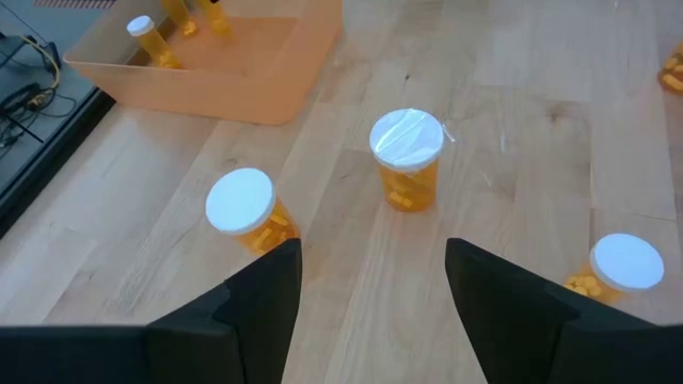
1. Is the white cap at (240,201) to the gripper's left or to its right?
Left.
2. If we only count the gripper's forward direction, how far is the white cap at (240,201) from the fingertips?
10.1 cm.
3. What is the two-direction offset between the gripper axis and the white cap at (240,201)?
7.4 cm to the left, 2.0 cm down.
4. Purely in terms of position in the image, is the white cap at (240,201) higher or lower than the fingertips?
Higher.
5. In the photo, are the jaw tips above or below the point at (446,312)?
Above.
